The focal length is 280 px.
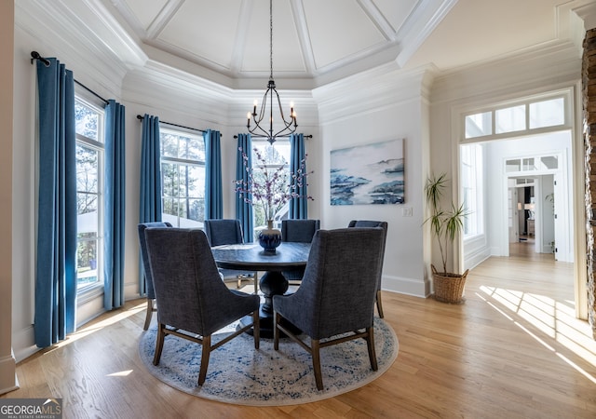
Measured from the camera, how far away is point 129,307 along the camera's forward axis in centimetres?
324

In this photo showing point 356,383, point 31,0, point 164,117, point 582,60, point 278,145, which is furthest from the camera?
point 278,145

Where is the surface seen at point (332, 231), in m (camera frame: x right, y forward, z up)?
(0.21, 1.65, -0.13)

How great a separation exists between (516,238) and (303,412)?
10.2 m

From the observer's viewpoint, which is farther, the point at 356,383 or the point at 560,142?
the point at 560,142

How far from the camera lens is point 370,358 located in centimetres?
193

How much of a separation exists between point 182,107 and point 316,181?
230 centimetres

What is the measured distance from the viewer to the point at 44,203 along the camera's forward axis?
89.0 inches

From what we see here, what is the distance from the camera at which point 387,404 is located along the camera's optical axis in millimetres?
1607

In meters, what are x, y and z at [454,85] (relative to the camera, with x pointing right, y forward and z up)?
(2.03, 3.61, 1.61)

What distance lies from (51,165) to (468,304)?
173 inches

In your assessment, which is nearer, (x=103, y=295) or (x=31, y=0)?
(x=31, y=0)

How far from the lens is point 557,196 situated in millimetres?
5699

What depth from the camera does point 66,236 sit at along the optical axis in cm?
252

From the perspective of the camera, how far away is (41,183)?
2256 millimetres

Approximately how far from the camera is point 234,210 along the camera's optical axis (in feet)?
14.9

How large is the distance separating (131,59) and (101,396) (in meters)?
3.36

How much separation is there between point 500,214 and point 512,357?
5.21 m

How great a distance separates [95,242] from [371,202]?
11.4ft

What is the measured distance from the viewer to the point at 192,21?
3.29 metres

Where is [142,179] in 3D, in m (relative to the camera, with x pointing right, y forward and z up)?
(-1.97, 3.52, 0.38)

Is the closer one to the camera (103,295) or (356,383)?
(356,383)

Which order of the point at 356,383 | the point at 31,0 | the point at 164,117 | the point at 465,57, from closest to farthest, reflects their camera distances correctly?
the point at 356,383, the point at 31,0, the point at 465,57, the point at 164,117
